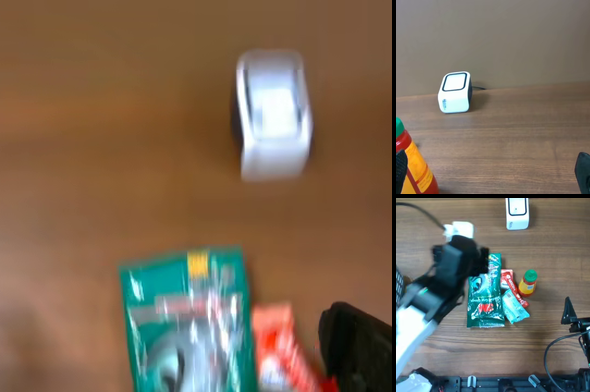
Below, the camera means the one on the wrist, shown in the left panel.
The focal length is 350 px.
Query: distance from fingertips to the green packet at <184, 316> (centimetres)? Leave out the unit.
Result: 29.8
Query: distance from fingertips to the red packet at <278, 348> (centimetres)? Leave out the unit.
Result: 31.3
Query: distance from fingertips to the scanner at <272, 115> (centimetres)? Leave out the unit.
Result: 41.7
